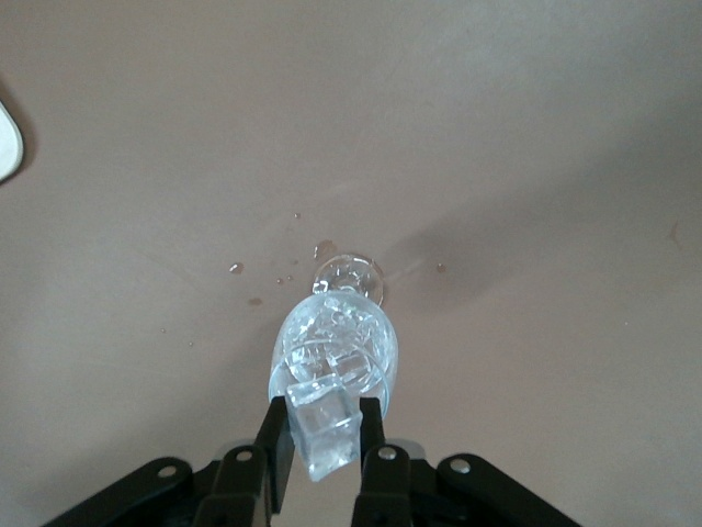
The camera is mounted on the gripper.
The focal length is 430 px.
[INFO] more distant: the spot at (x=640, y=186) or the spot at (x=160, y=411): the spot at (x=160, y=411)
[INFO] foreground pick, the spot at (x=509, y=24) vs the spot at (x=104, y=296): the spot at (x=509, y=24)
[INFO] viewer distance to the spot at (x=125, y=373): 444 mm
[INFO] sensor-to-spot at (x=120, y=122) distance: 385 mm
